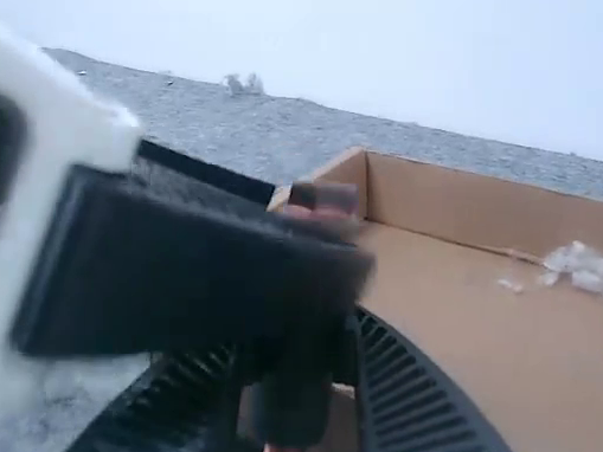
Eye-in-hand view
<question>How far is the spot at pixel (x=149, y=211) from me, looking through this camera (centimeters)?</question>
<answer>7.5 cm</answer>
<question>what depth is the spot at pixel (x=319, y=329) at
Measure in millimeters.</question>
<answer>113 mm</answer>
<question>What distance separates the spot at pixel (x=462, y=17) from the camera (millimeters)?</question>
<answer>477 mm</answer>
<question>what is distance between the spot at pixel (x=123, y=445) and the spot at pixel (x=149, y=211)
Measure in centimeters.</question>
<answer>3.3 cm</answer>
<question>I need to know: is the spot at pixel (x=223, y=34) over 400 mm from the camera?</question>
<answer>yep</answer>
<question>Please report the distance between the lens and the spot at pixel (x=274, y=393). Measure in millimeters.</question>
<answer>117 mm</answer>
